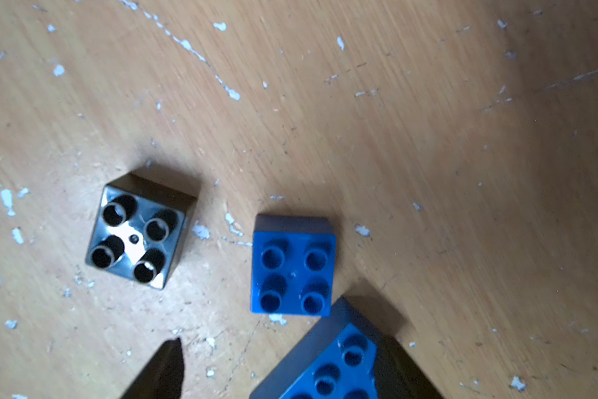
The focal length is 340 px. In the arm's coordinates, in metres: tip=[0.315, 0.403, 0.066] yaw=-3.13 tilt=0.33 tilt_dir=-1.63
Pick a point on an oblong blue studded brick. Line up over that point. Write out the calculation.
Oblong blue studded brick: at (315, 393)
Where the gripper would land: (270, 294)
Gap right in the picture ≈ 0.019 m
Gap up in the picture ≈ -0.039 m
Picture right, in the arm's axes = (cos(yaw), sin(yaw)) = (cos(-3.13), sin(-3.13)) = (-1.000, -0.012)
Picture up, in the arm's axes = (-sin(yaw), cos(yaw)) = (0.012, -1.000)
Move = gap right * picture right + gap up * picture up = 0.019 * (-1.000, -0.012) + (-0.039) * (0.012, -1.000) = (-0.019, 0.039) m
Goal = tip + move = (0.315, 0.403) + (-0.019, 0.039) = (0.296, 0.442) m
Distance to move = sqrt((-0.019)^2 + 0.039^2) = 0.043 m
Already lined up (within 0.02 m)? 0.043 >= 0.02, so no
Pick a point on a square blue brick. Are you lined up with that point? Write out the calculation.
Square blue brick: at (291, 267)
Where the gripper would land: (270, 294)
Gap right in the picture ≈ 0.008 m
Gap up in the picture ≈ 0.009 m
Picture right, in the arm's axes = (cos(yaw), sin(yaw)) = (cos(-3.13), sin(-3.13)) = (-1.000, -0.012)
Picture up, in the arm's axes = (-sin(yaw), cos(yaw)) = (0.012, -1.000)
Move = gap right * picture right + gap up * picture up = 0.008 * (-1.000, -0.012) + 0.009 * (0.012, -1.000) = (-0.008, -0.009) m
Goal = tip + move = (0.315, 0.403) + (-0.008, -0.009) = (0.307, 0.394) m
Distance to move = sqrt((-0.008)^2 + (-0.009)^2) = 0.012 m
Lined up (within 0.02 m)? 0.012 < 0.02, so yes
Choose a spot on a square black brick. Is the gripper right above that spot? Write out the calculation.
Square black brick: at (139, 232)
Where the gripper would land: (270, 294)
Gap right in the picture ≈ -0.048 m
Gap up in the picture ≈ 0.022 m
Picture right, in the arm's axes = (cos(yaw), sin(yaw)) = (cos(-3.13), sin(-3.13)) = (-1.000, -0.012)
Picture up, in the arm's axes = (-sin(yaw), cos(yaw)) = (0.012, -1.000)
Move = gap right * picture right + gap up * picture up = -0.048 * (-1.000, -0.012) + 0.022 * (0.012, -1.000) = (0.048, -0.021) m
Goal = tip + move = (0.315, 0.403) + (0.048, -0.021) = (0.363, 0.382) m
Distance to move = sqrt(0.048^2 + (-0.021)^2) = 0.052 m
Lined up (within 0.02 m)? 0.052 >= 0.02, so no
